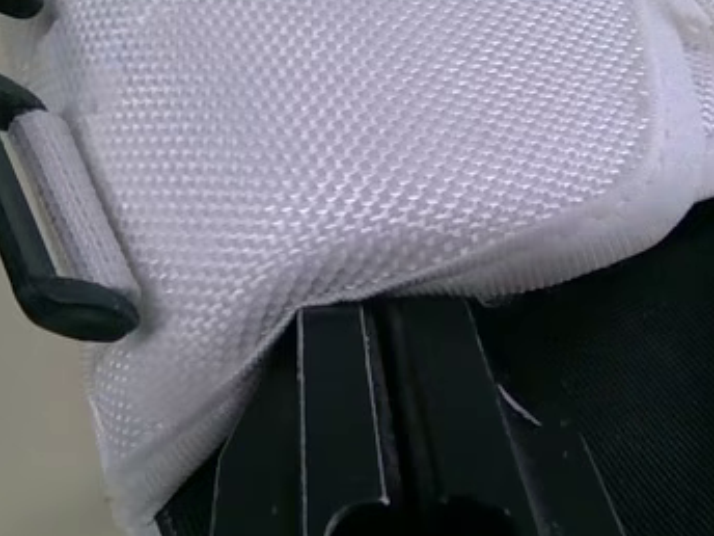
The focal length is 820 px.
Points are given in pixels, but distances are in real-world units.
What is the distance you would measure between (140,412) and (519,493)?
44mm

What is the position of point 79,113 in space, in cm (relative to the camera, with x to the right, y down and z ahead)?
(-3.3, -1.9, 9.6)

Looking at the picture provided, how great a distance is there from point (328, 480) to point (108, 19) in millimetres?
66

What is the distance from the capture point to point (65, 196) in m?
0.09

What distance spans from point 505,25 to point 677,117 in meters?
0.02

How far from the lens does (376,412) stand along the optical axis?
0.07 m

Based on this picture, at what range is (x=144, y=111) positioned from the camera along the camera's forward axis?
9.4 cm

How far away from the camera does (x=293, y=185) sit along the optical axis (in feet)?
0.28

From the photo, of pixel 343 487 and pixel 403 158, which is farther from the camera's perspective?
pixel 403 158

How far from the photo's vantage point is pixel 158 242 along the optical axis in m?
0.09

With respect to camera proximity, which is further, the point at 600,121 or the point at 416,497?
the point at 600,121

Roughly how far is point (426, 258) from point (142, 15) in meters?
0.05

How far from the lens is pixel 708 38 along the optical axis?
106mm

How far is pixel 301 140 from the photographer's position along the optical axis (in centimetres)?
8.7

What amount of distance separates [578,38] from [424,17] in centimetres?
1.8

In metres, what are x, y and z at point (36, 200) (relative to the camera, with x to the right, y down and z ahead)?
(-0.034, -0.007, 0.086)

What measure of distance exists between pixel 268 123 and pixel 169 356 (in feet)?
0.09

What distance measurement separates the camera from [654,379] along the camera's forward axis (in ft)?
0.33

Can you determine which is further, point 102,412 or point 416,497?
point 102,412

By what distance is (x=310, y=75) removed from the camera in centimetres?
9.0

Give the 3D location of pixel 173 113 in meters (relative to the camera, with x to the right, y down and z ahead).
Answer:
(-0.021, -0.018, 0.093)
